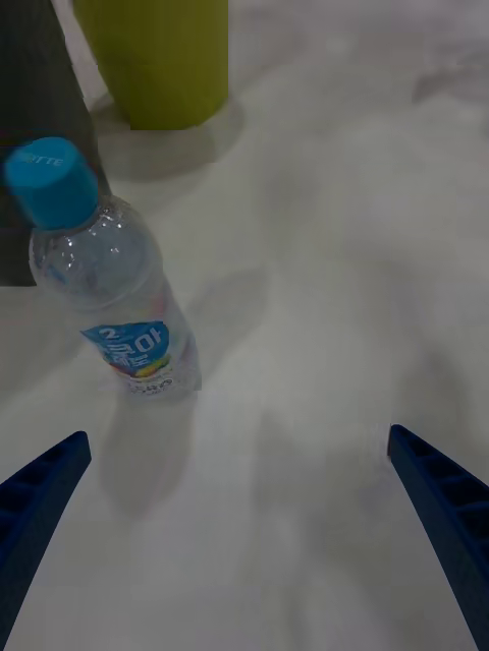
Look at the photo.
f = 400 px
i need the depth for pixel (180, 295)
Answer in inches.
About 15.1 in.

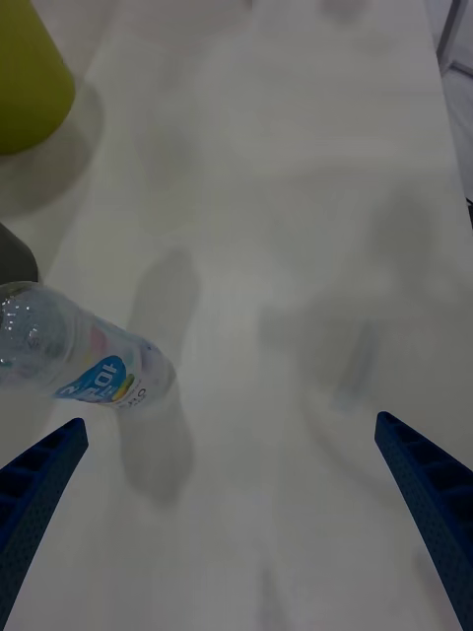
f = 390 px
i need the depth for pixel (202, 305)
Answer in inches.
About 14.7 in.

